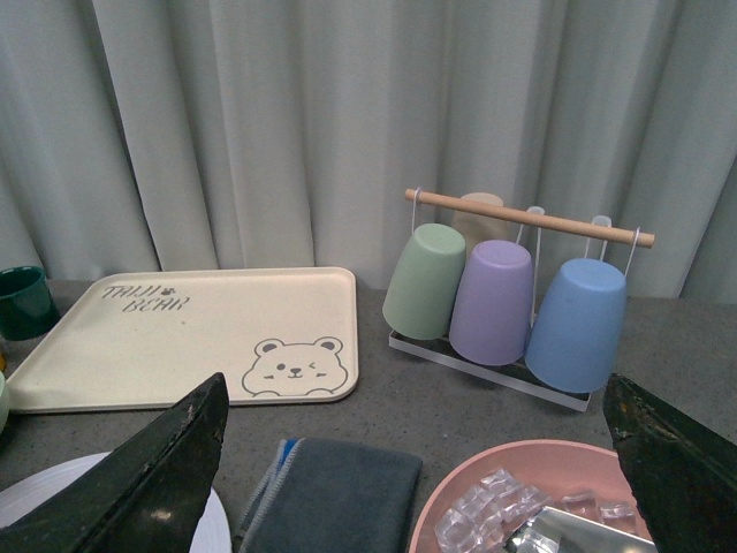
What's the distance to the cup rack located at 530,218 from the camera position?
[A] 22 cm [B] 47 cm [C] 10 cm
B
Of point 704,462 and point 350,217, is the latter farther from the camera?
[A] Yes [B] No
A
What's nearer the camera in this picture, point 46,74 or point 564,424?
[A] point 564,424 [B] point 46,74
A
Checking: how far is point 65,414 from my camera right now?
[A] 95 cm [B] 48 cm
B
